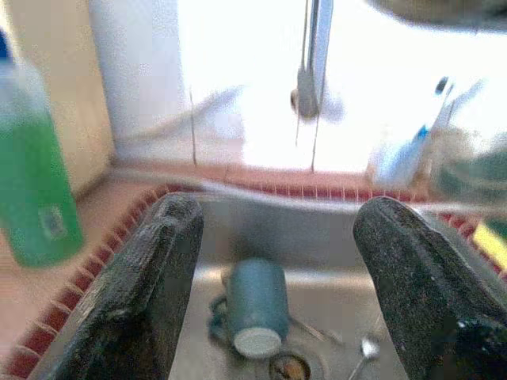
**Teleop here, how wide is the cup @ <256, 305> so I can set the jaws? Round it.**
About 4 in.

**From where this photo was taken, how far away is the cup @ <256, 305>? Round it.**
About 15 in.

